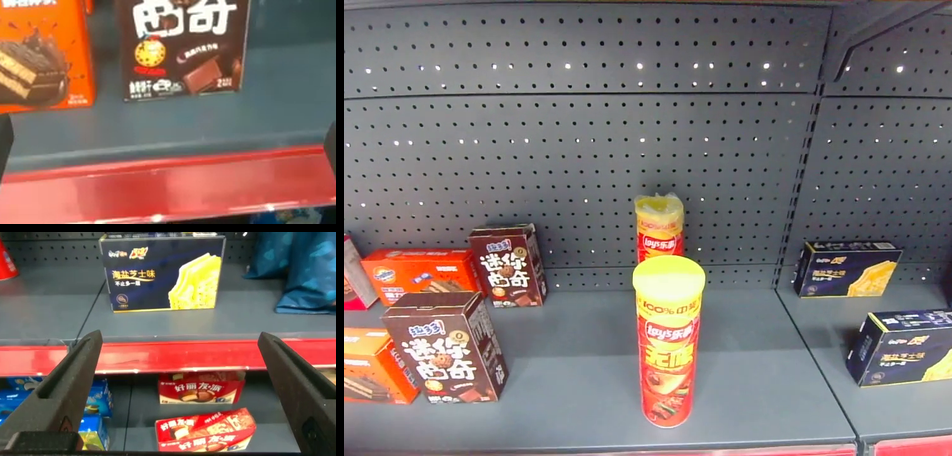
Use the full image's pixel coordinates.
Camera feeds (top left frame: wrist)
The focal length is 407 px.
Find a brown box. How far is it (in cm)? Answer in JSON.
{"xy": [182, 9], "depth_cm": 26.6}
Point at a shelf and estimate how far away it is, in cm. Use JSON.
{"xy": [298, 69], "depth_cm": 33.3}
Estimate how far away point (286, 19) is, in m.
0.414
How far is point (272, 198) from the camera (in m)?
0.266
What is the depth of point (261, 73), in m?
0.330
